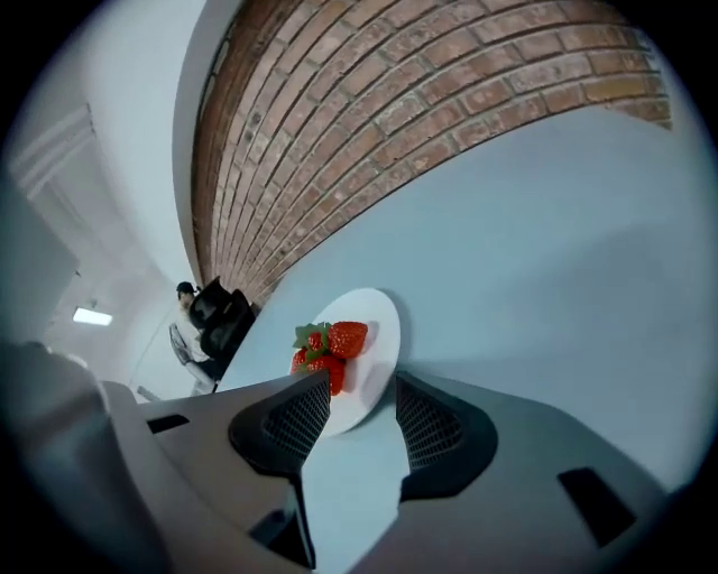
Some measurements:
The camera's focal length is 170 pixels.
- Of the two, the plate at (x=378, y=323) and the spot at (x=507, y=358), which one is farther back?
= plate at (x=378, y=323)
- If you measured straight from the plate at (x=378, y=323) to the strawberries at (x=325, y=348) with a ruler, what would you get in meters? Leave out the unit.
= 0.050
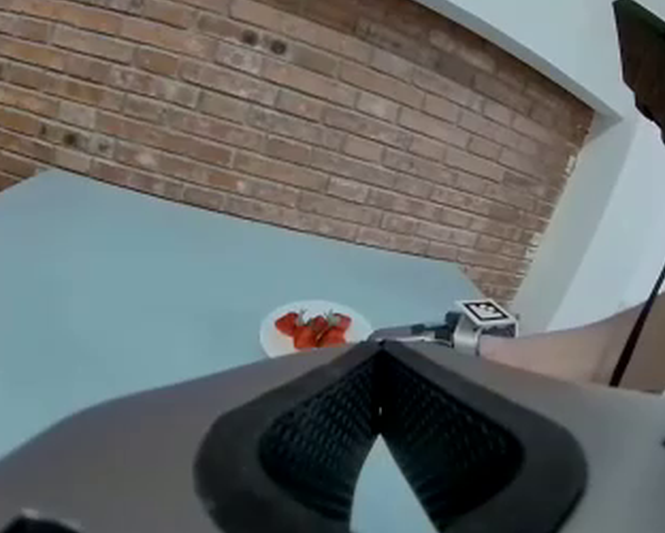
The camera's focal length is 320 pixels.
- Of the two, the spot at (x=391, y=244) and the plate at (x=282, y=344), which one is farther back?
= spot at (x=391, y=244)
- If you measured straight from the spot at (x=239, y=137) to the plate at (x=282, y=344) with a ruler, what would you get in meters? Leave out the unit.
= 0.505
